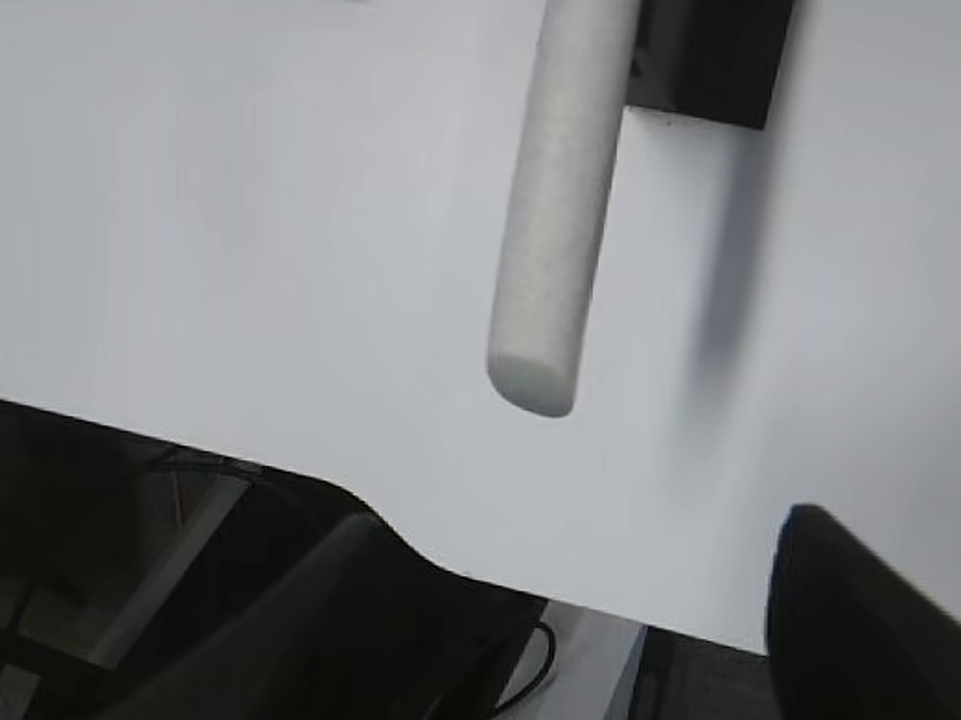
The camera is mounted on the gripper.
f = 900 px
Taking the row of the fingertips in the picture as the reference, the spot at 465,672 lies below it.
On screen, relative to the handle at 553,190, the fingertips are lower.
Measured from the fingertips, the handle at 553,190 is 3.4 inches away.
